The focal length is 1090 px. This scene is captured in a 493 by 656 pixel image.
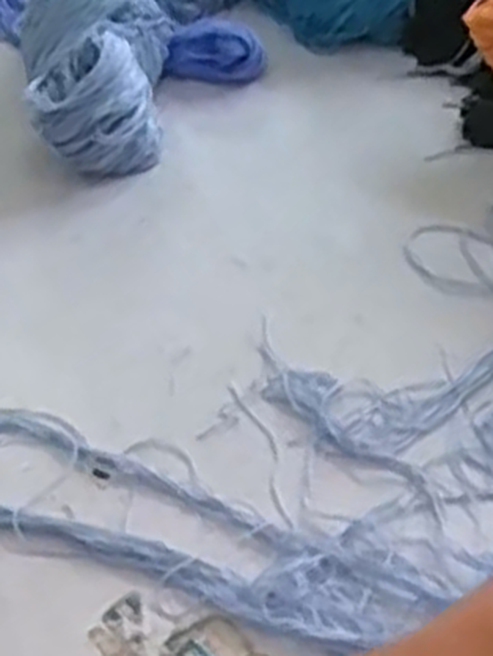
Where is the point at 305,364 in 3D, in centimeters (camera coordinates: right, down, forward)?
(2.9, 1.8, 54.7)

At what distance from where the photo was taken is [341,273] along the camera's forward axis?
0.59 m

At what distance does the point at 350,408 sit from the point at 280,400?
0.116ft

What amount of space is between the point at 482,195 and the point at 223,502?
254 mm

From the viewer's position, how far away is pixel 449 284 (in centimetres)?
58.5

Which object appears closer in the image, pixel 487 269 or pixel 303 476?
pixel 303 476

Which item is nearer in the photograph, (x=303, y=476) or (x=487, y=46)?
(x=303, y=476)

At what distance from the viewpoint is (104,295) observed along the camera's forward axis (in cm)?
59.3

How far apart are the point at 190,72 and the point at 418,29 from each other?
15.5 cm

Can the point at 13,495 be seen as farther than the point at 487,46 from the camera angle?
No

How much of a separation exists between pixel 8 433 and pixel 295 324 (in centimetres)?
15.5

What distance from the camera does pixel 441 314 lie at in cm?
56.5

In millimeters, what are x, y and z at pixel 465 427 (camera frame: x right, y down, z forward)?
(102, 46, 513)

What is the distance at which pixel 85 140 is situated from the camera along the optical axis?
0.64 m

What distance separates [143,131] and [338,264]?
152mm

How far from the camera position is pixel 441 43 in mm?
726

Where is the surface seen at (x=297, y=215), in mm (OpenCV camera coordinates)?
(29, -65, 628)

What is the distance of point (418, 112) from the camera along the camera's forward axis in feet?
2.27

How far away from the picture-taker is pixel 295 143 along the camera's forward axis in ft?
2.23

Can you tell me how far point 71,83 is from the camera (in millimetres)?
642

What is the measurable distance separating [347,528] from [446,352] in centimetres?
11.5
